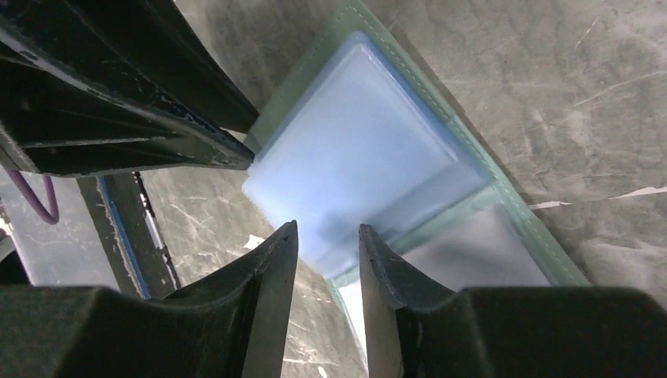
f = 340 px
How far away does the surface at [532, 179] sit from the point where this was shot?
approx. 4.5 inches
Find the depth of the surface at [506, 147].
approx. 4.5 inches
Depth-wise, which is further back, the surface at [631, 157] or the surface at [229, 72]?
the surface at [229, 72]
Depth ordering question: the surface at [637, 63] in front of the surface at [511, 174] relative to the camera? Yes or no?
yes
